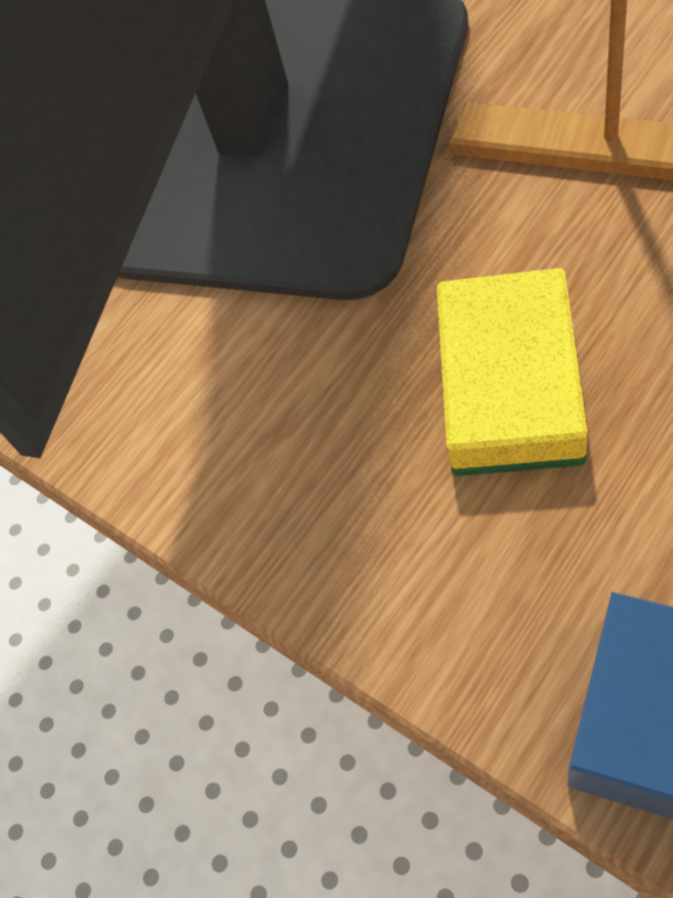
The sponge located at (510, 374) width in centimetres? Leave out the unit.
5.8
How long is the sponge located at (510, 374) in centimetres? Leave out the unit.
9.1
